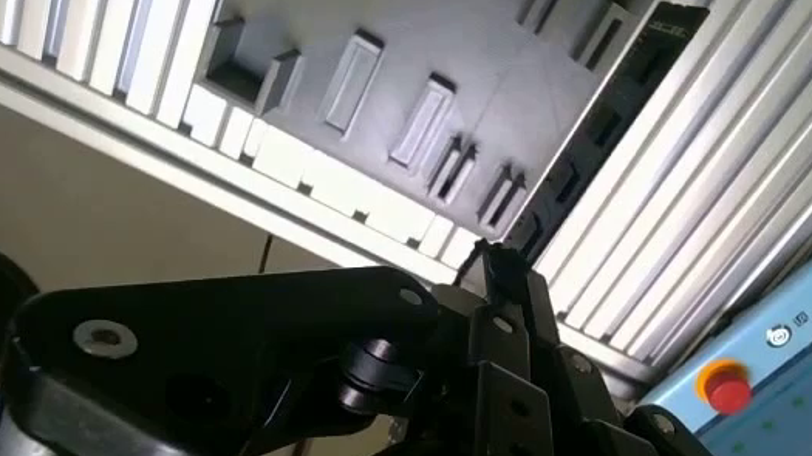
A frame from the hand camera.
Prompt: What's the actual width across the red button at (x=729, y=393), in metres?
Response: roughly 0.028 m

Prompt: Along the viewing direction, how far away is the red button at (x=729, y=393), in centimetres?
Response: roughly 40.8 cm

